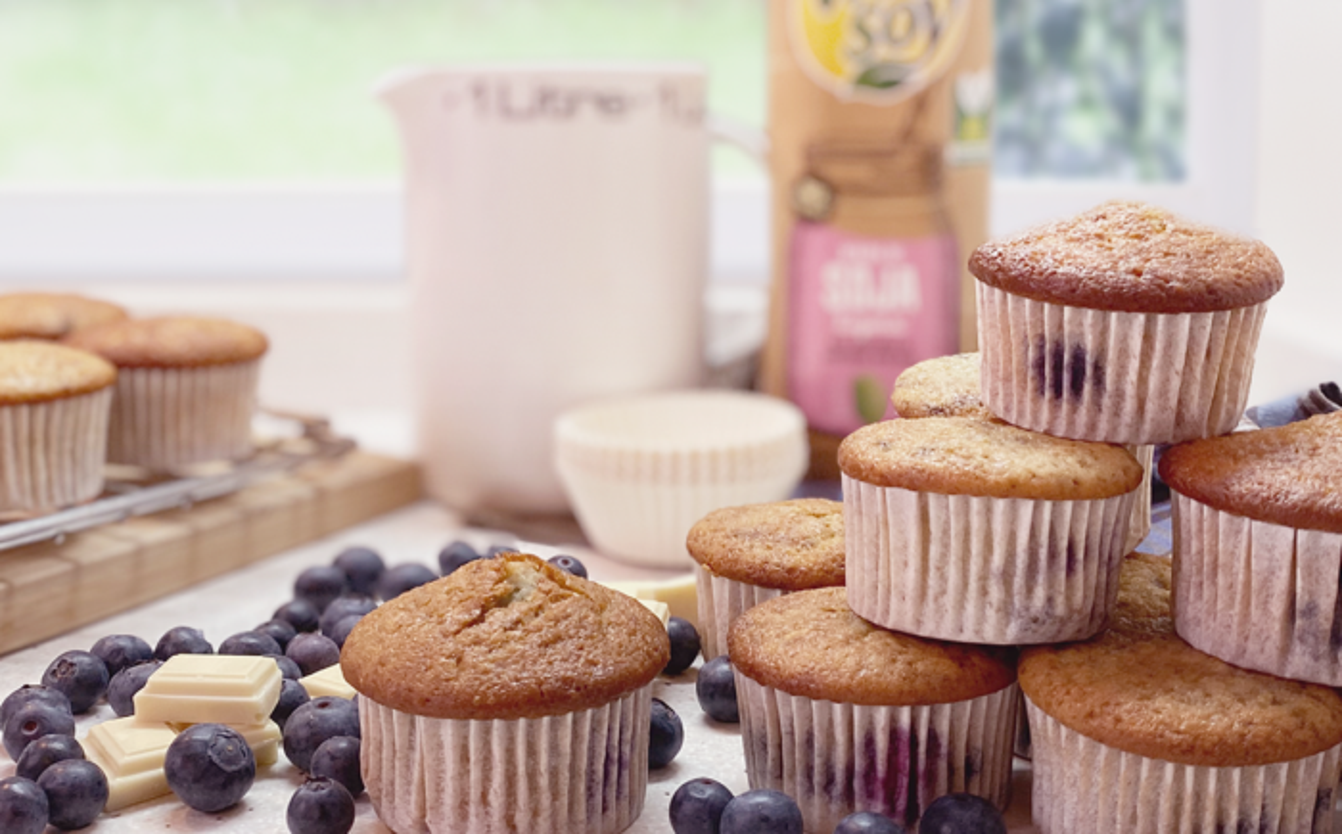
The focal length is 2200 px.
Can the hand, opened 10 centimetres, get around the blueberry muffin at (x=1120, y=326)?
yes

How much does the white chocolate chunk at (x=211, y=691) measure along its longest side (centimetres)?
3.3 centimetres

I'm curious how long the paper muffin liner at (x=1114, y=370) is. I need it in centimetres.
5.6 centimetres

